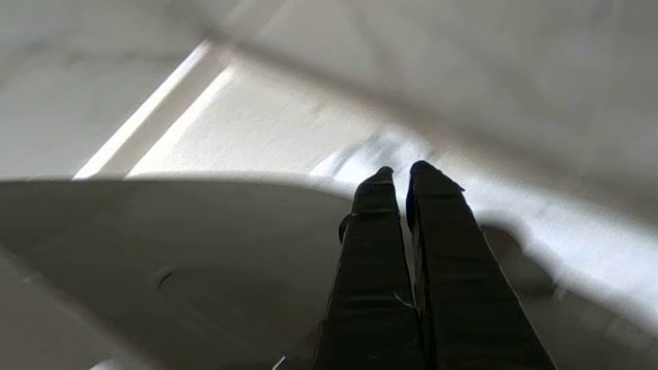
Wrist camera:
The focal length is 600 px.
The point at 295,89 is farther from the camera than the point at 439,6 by 215 mm.
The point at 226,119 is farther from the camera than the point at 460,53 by 190 mm.
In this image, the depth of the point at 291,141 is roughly 680 mm.
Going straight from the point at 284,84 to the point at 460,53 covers 258 mm.
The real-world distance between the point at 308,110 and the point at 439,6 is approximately 232 mm.
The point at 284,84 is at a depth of 731 mm.
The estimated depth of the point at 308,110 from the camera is 698 mm.
